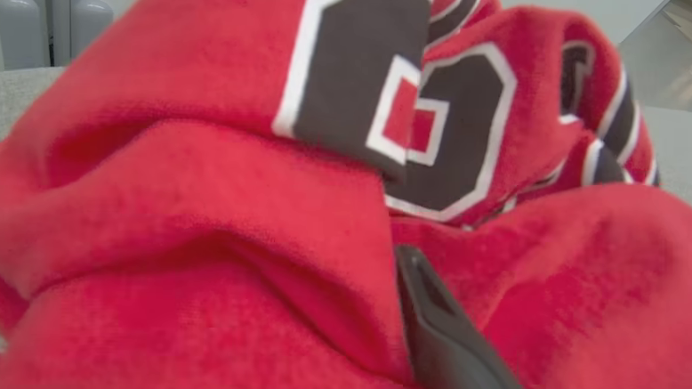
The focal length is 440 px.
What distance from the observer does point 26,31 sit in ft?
1.37

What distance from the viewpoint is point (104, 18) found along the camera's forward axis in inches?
17.91

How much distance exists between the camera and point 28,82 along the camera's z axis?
0.22 meters

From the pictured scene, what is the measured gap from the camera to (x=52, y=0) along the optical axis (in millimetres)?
423

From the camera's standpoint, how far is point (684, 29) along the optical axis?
3672 millimetres

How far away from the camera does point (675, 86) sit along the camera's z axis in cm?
263.9

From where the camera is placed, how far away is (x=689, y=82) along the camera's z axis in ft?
9.30

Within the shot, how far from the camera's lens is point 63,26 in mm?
442
